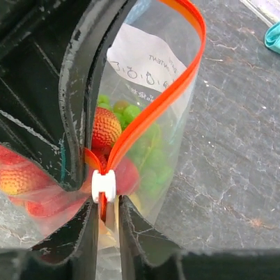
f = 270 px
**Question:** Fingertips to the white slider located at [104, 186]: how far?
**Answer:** 13 mm

